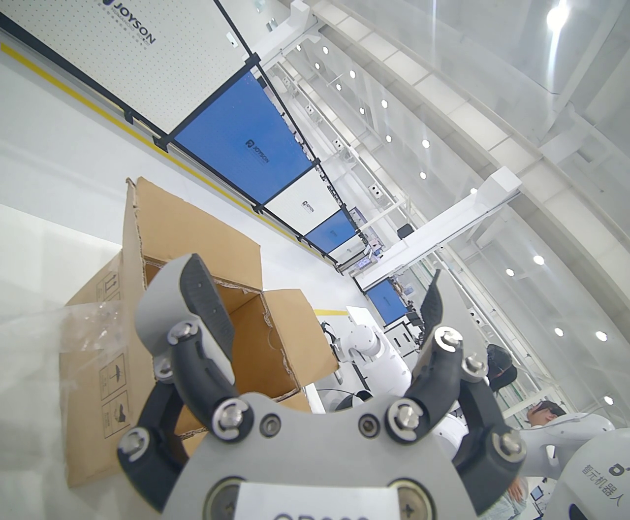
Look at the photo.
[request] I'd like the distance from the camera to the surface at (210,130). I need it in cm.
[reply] ~221.5 cm.
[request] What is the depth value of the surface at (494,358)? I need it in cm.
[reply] ~172.7 cm.
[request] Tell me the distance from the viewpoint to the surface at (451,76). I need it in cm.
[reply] ~758.0 cm.
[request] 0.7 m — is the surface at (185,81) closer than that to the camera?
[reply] No.
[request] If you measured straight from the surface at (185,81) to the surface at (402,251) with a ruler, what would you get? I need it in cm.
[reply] ~717.3 cm.
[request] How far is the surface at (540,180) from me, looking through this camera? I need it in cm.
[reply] ~629.3 cm.
